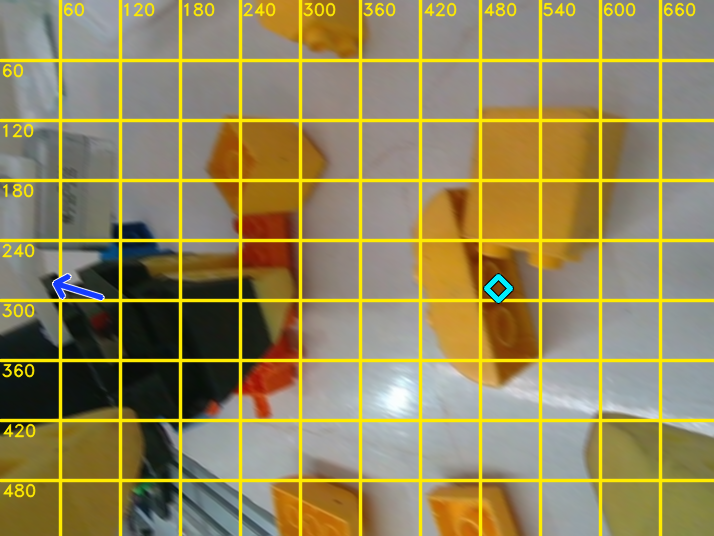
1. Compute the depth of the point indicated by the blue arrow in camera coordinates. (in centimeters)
~20.9 centimeters.
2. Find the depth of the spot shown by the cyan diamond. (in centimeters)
~15.1 centimeters.
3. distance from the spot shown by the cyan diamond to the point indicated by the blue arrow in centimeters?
~19.6 centimeters.
